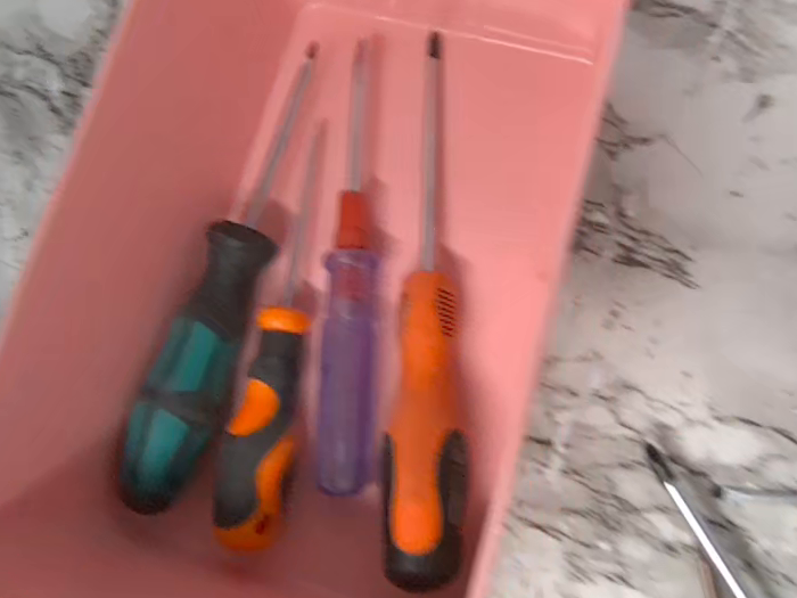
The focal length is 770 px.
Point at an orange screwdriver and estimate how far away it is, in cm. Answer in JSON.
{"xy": [422, 449], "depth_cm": 25.3}
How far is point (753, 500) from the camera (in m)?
0.266
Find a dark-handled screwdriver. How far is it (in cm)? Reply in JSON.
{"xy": [179, 406], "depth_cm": 25.9}
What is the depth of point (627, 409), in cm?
27.7
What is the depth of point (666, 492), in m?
0.269
